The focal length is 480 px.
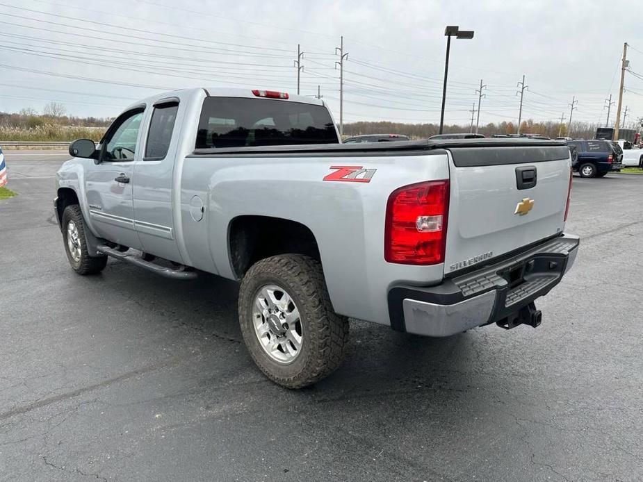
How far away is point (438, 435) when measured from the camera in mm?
2711

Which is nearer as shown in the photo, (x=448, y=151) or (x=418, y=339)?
(x=448, y=151)

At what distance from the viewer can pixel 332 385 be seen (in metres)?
3.25

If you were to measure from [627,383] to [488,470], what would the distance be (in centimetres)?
154

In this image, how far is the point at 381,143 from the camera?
2.62 meters

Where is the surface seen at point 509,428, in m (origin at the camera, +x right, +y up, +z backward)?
(1.10, -1.09, -2.79)

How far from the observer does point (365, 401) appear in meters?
3.05

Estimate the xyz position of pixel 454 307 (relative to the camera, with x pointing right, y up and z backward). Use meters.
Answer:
(0.68, -0.34, -2.43)

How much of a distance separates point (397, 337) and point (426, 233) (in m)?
1.84

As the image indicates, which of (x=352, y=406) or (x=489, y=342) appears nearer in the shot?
(x=352, y=406)

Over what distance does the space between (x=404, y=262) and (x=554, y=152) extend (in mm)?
1655

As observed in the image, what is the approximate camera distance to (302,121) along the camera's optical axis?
185 inches

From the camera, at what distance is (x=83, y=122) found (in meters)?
55.1

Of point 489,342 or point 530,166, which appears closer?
point 530,166

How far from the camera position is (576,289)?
538cm

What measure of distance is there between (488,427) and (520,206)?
4.41ft

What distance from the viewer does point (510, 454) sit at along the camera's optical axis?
2541mm

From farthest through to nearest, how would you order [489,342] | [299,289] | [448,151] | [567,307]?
[567,307] > [489,342] > [299,289] > [448,151]

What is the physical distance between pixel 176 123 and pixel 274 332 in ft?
6.21

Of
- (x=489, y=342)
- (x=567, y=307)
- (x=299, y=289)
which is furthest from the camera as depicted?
(x=567, y=307)

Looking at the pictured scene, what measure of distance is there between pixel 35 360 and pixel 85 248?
2114 millimetres

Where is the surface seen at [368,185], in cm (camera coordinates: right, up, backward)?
(24, 29, -249)

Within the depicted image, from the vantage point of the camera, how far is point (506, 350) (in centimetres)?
382
